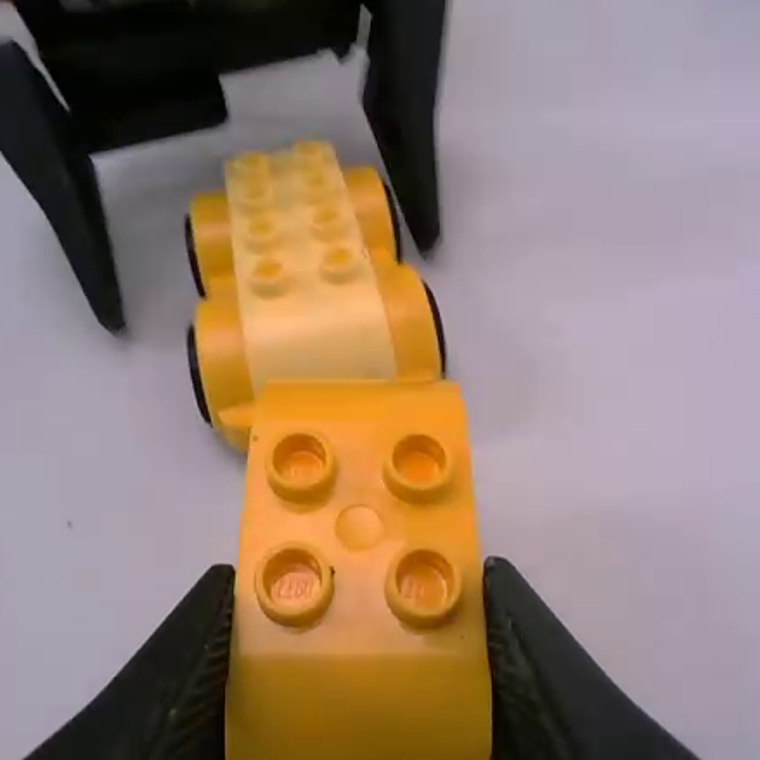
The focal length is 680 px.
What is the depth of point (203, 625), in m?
0.075
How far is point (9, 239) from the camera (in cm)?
24.5
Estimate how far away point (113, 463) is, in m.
0.173
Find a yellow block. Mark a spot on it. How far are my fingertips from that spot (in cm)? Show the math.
Where the fingertips would meet: pixel (356, 601), depth ≈ 9.5 cm
Yellow block: pixel (359, 656), depth ≈ 8.1 cm
Forward = object depth - fingertip depth = 8.1 - 9.5 = -1.4 cm
Right of the fingertips ≈ 0.0 cm
Down from the fingertips ≈ 0.2 cm
Straight-line distance = √(forward² + right² + down²) = √((-1.4)² + 0.0² + 0.2²) = 1.4 cm
